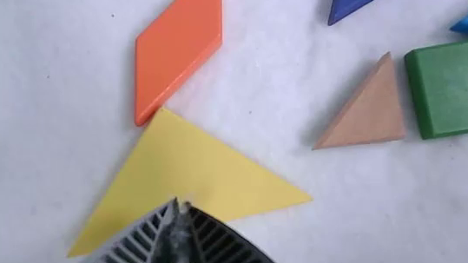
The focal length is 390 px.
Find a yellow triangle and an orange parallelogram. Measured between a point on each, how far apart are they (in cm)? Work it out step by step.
Yellow triangle: at (187, 179), depth ≈ 14.5 cm
Orange parallelogram: at (179, 40), depth ≈ 15.1 cm
Offset in the image plane ≈ 5.3 cm
Depth offset = 15.1 - 14.5 = 0.6 cm
Straight-line distance = √(offset in the image plane² + depth offset²) = √(5.3² + 0.6²) = 5.3 cm
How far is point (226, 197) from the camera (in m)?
0.144
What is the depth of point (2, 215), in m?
0.159
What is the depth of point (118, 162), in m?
0.158
